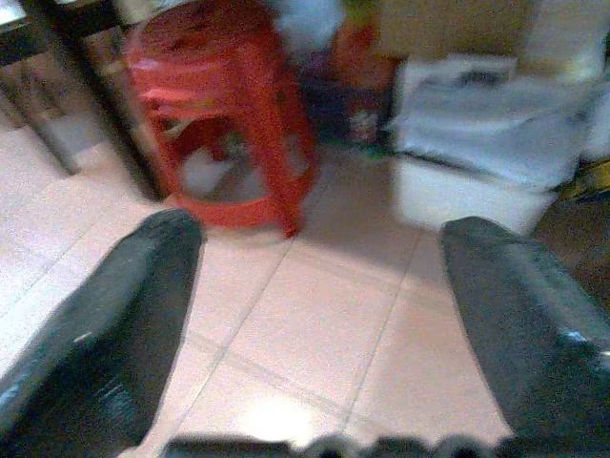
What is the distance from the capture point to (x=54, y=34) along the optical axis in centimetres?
77.9

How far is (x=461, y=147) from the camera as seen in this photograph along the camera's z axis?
2.406 ft

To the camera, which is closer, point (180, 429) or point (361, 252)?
point (180, 429)

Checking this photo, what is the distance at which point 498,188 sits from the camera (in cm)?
73.7

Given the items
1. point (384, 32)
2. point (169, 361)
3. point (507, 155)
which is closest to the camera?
point (169, 361)

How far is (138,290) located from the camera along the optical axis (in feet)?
0.209

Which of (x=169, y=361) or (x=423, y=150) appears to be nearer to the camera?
(x=169, y=361)

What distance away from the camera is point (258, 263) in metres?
0.928

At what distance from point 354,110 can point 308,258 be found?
0.435 meters

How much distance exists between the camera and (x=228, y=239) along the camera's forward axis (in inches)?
38.75

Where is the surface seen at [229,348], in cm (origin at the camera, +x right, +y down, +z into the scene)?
(-15.9, 26.3, 80.9)

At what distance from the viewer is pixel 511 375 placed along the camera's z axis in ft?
0.231

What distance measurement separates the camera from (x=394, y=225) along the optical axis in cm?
94.1

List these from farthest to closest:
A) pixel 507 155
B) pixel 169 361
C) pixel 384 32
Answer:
pixel 384 32 > pixel 507 155 > pixel 169 361

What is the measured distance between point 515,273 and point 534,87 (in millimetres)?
899

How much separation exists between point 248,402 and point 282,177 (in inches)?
17.90

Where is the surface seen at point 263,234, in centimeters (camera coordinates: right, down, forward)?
(-10.6, 2.8, 98.0)

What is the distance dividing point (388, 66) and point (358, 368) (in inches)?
27.76

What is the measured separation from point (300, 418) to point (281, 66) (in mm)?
680

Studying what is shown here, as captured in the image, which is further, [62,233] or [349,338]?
[62,233]

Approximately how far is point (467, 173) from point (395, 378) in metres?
0.418

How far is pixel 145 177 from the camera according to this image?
1009 mm

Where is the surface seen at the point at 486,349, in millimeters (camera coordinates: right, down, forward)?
(37, 26, 79)
